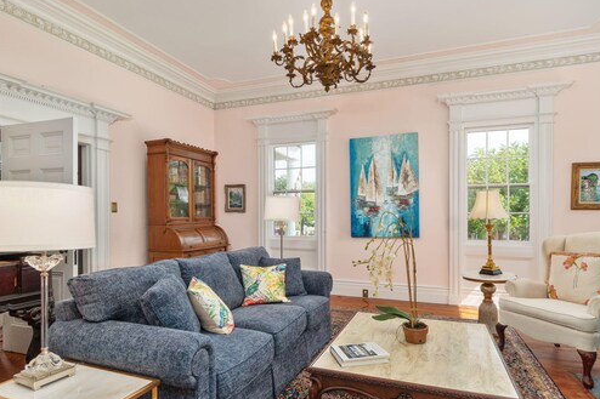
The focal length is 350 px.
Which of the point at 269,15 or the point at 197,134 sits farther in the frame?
the point at 197,134

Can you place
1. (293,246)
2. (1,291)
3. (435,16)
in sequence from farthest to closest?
1. (293,246)
2. (435,16)
3. (1,291)

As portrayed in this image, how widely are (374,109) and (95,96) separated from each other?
3.35 metres

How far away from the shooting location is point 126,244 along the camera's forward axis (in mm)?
4257

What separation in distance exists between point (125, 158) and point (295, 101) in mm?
2440

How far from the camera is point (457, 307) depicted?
13.7 feet

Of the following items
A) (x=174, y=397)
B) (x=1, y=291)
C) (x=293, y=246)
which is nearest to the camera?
(x=174, y=397)

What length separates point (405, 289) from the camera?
14.8ft

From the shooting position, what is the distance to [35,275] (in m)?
2.67

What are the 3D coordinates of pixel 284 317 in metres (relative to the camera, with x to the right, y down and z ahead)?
(-0.10, 0.83, 2.42)

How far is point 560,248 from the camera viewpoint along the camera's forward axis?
302 cm

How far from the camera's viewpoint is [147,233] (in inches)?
178

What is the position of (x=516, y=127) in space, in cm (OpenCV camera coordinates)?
(266, -87, 413)

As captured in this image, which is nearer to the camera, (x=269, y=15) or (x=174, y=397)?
(x=174, y=397)

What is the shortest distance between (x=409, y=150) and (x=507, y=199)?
135 cm

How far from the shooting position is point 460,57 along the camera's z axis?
14.0 feet

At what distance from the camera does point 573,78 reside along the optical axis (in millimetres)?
3879

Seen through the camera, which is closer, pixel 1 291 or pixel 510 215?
pixel 1 291

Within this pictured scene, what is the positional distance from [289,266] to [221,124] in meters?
3.38

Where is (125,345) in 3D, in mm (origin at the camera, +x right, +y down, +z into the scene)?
(-802, 678, 1630)

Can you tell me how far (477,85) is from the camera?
429cm

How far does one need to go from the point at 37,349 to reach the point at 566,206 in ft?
17.5

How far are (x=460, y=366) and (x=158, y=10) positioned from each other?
13.0 ft
